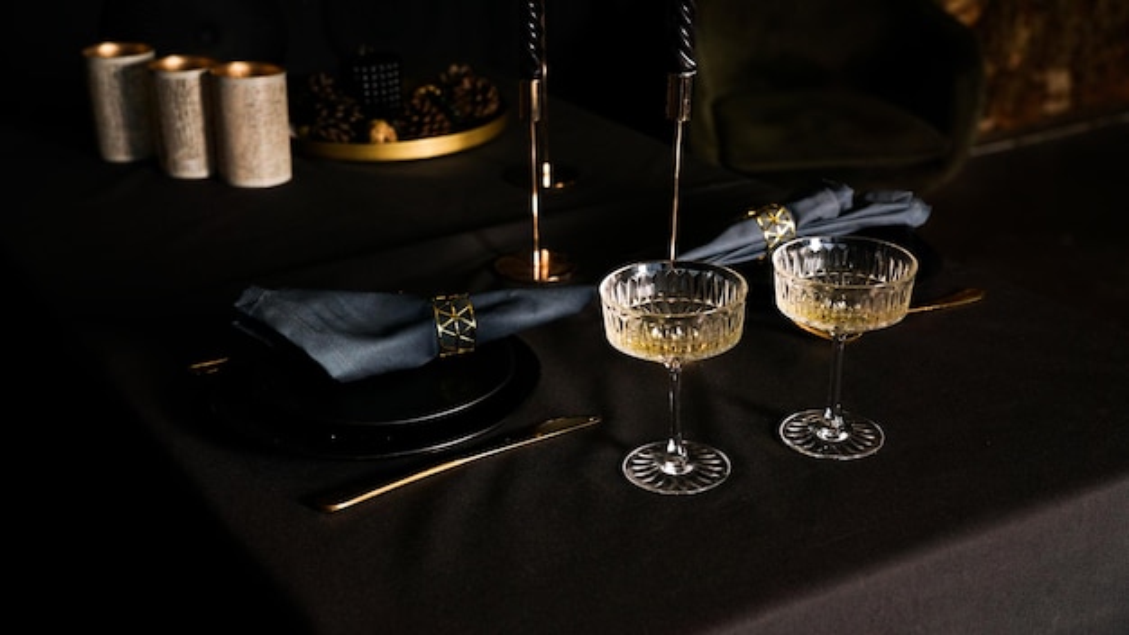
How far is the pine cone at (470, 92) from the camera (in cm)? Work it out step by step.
Edge pixels: (456, 63), (480, 123)
Physical span ≈ 8.5 cm
Span in pixels = √((480 − 456)² + (123 − 63)²) = 65 px
Focal length ≈ 1260 px
Depth = focal length × physical span ÷ span in pixels = 1260 × 8.5 ÷ 65 = 164.8 cm
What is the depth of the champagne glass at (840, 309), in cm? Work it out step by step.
Edge pixels: (843, 235), (843, 461)
Physical span ≈ 15.6 cm
Span in pixels = 461 − 235 = 226 px
Depth = focal length × physical span ÷ span in pixels = 1260 × 15.6 ÷ 226 = 87.0 cm
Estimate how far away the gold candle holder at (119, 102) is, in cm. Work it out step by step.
Edge pixels: (121, 42), (117, 163)
Physical span ≈ 14.8 cm
Span in pixels = √((121 − 117)² + (163 − 42)²) = 121 px
Depth = focal length × physical span ÷ span in pixels = 1260 × 14.8 ÷ 121 = 154.1 cm
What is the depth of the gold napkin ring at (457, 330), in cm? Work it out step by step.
Edge pixels: (454, 294), (454, 356)
Physical span ≈ 4.6 cm
Span in pixels = 356 − 294 = 62 px
Depth = focal length × physical span ÷ span in pixels = 1260 × 4.6 ÷ 62 = 93.5 cm
